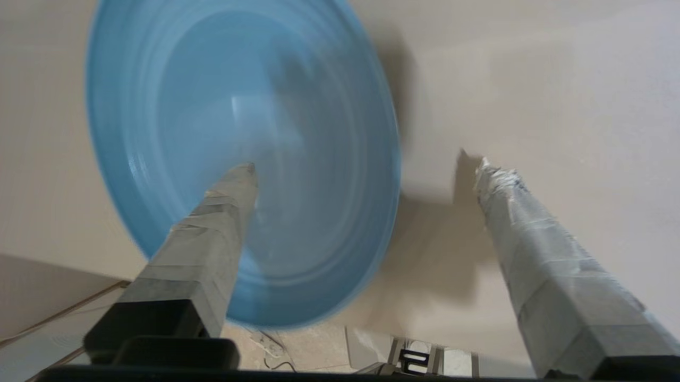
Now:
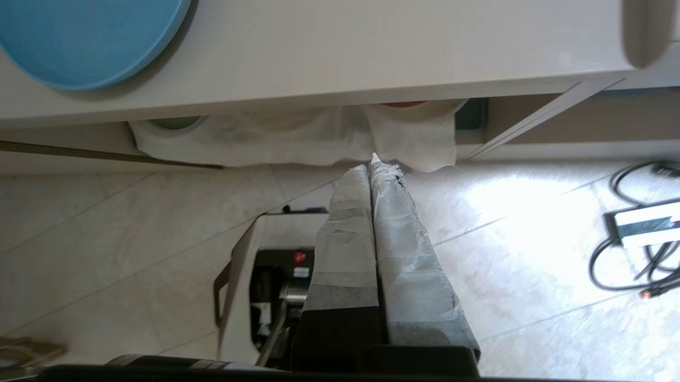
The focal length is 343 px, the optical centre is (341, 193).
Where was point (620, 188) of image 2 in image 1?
out of view
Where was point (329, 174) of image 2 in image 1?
hidden
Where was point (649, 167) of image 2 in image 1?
out of view
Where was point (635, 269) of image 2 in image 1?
out of view
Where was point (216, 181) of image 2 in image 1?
hidden
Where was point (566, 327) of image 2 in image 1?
out of view
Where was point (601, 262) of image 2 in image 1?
out of view
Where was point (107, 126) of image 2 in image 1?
hidden
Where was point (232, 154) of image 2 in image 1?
hidden
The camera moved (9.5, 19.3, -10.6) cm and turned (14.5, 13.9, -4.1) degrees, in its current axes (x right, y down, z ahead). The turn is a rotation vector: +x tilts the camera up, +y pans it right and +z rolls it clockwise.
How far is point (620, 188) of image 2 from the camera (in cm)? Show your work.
Same point in image 1: out of view, so can't triangulate
Estimated depth ≈ 98.6 cm
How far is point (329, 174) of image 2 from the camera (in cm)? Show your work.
Same point in image 1: hidden, so can't triangulate
Estimated depth ≈ 118.4 cm
